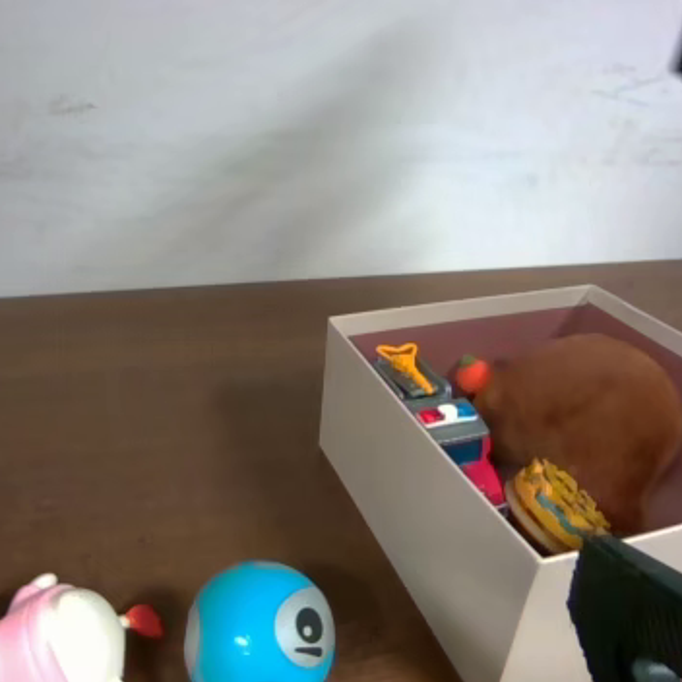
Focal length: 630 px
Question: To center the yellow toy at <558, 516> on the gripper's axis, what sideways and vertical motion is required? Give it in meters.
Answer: The in-plane displacement from the gripper axis to the yellow toy at <558, 516> amounts to 0.139 m to the right and 0.138 m down.

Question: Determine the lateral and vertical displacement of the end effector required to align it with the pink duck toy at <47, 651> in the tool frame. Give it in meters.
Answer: Move 0.083 m to the left and 0.126 m down.

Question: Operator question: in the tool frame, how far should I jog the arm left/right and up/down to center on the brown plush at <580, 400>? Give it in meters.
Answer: Aligning the claw with the brown plush at <580, 400> in the gripper's frame takes 0.164 m to the right and 0.102 m down.

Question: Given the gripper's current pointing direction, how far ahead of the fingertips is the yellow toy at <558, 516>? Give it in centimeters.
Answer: 17.2 cm from the fingertips.

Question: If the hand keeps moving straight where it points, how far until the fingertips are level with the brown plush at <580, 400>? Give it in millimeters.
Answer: I'd say 224 mm.

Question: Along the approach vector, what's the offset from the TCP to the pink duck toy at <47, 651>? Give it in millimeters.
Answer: Still 85 mm.

